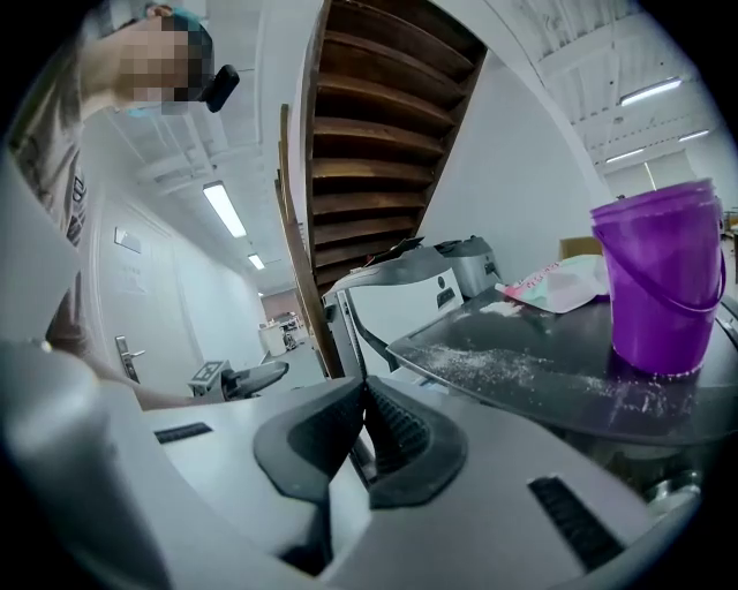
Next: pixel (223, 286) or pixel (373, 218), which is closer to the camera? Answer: pixel (373, 218)
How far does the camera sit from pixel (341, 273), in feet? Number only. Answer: 6.0
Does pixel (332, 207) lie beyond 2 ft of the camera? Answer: yes
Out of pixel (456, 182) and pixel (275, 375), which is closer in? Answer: pixel (275, 375)
